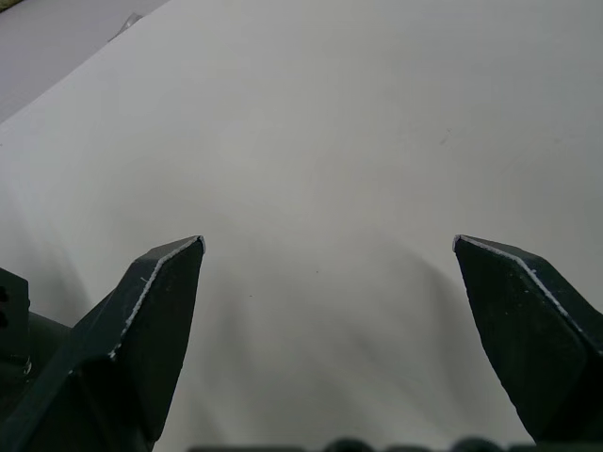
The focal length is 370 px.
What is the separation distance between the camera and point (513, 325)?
0.242ft

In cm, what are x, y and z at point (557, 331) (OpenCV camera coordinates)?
(4.4, 1.9, 6.3)

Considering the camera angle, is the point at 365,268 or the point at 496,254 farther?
the point at 365,268

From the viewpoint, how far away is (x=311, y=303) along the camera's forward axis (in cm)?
13.2

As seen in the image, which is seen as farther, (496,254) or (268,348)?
(268,348)

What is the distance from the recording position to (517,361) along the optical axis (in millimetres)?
73

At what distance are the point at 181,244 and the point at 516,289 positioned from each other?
0.07 metres

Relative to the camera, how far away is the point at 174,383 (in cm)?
7.7

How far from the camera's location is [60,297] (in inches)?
6.92

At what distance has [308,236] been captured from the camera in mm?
149

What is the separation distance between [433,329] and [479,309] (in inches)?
1.18

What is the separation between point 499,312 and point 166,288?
7.0cm

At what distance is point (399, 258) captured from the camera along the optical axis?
5.27 inches

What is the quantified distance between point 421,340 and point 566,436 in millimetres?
53

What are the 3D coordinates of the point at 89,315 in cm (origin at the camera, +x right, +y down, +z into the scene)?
(-3.5, 1.6, 6.2)

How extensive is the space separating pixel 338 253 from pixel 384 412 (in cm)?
5.7

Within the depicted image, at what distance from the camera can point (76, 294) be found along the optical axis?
17.3 cm

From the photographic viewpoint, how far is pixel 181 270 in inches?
3.28

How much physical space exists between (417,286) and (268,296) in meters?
0.05

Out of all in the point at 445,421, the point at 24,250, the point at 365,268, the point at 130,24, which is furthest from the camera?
the point at 130,24

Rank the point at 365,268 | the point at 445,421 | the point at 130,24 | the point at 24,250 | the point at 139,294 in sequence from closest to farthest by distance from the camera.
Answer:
the point at 139,294 < the point at 445,421 < the point at 365,268 < the point at 24,250 < the point at 130,24

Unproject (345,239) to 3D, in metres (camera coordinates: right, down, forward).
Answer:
(0.017, 0.007, 0.145)

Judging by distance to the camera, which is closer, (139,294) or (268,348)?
(139,294)
